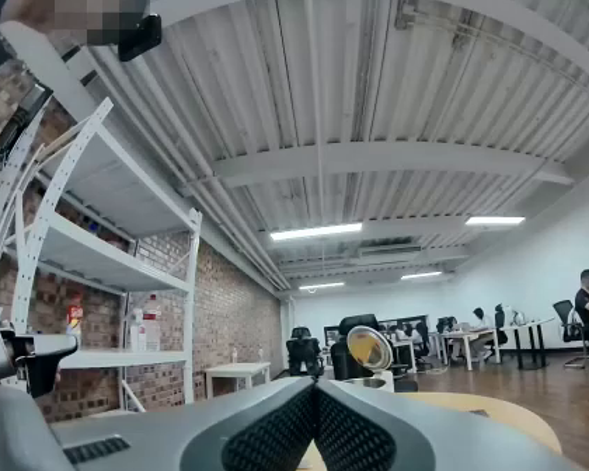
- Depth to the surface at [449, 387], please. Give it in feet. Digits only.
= 6.6
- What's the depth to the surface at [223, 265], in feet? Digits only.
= 10.0
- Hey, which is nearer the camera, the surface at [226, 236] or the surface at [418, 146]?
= surface at [418, 146]
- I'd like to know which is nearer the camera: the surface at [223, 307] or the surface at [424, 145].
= surface at [424, 145]
